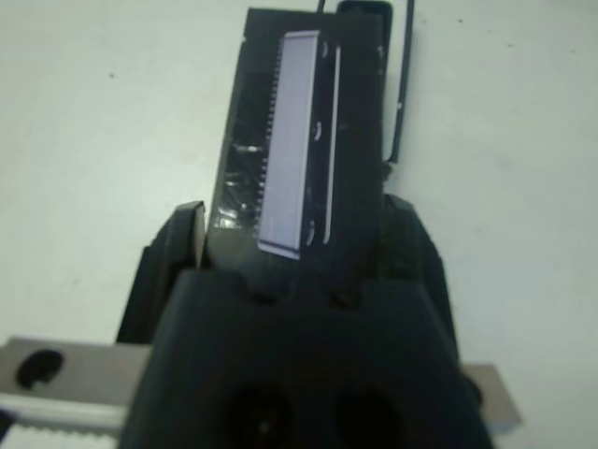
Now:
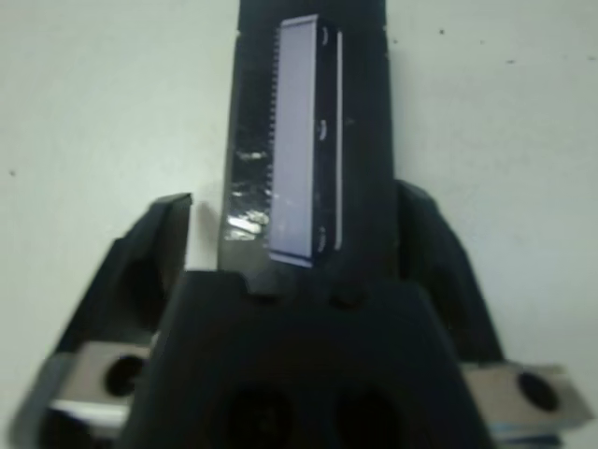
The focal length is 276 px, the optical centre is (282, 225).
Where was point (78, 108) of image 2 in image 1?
[195, 47]
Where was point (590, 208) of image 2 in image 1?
[562, 148]
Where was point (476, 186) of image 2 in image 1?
[474, 124]
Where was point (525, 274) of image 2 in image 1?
[508, 185]
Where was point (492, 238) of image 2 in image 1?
[484, 159]
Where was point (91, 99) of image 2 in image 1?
[205, 43]
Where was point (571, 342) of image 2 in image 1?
[544, 238]
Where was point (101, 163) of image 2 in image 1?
[205, 82]
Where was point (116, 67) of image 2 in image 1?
[226, 26]
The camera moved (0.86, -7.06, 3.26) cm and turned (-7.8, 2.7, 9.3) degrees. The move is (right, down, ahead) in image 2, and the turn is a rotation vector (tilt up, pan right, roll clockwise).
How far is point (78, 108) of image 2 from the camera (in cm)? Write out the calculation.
In image 1: (195, 47)
Lens distortion: small
Without the rotation = (195, 47) rotated by (7.8, -2.7, -9.3) degrees = (136, 5)
Disparity in y = 5 - 108 = -103 px
Pixels from centre = 5 - 225 = -220 px
Depth = (focal length * move down - pixels from centre * move ahead) / disparity = (276 * (-7.06) - (-220) * 3.26) / (-103) = (-1948.56 - (-717.2)) / (-103) = -1231.36 / (-103) = 12.0 cm
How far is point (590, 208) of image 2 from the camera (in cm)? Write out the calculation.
In image 1: (562, 148)
Lens distortion: too large to triangulate
Depth ~ 9.7 cm
